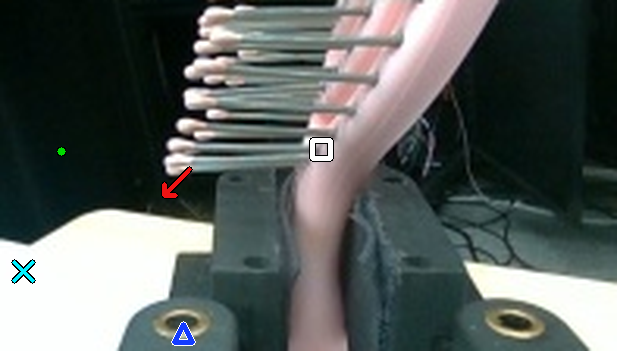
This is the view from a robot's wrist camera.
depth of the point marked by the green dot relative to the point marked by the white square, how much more 48.1 inches behind.
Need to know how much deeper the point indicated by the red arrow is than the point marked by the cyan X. Approximately 38.8 inches.
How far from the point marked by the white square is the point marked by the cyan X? I'd say 15.2 inches.
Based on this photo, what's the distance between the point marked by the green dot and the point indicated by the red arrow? 9.0 inches or so.
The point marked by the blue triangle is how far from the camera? 2.8 inches from the camera.
